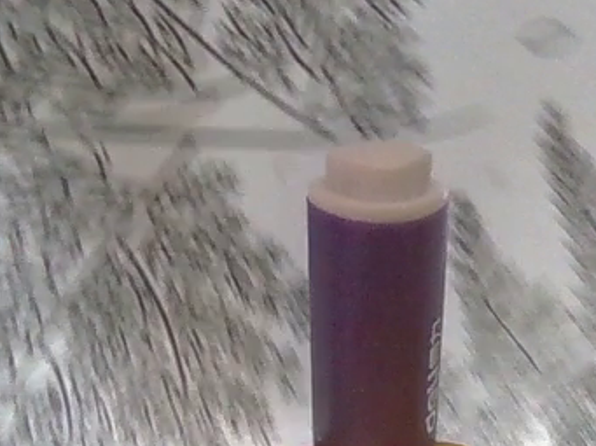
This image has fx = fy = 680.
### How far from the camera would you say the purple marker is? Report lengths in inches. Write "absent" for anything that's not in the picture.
~3.0 inches

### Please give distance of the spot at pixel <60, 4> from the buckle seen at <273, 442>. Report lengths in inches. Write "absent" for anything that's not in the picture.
absent

